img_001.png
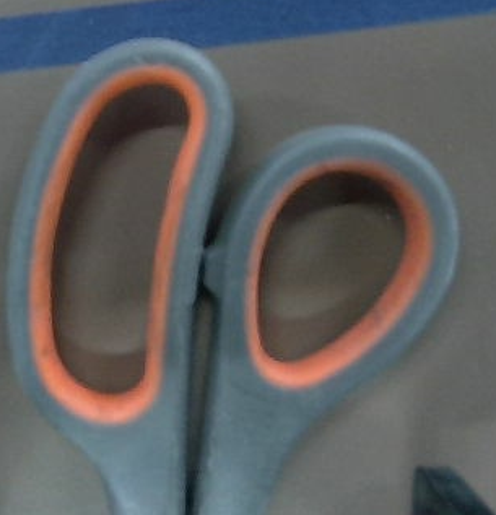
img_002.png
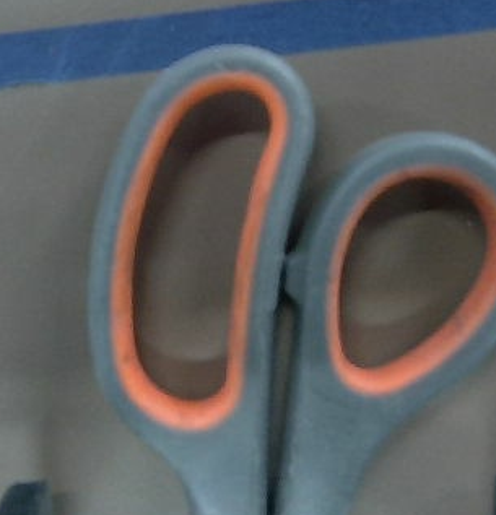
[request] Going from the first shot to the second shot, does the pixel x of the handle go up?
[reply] Yes
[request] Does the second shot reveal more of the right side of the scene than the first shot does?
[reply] No
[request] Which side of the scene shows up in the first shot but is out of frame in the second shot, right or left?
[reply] Right
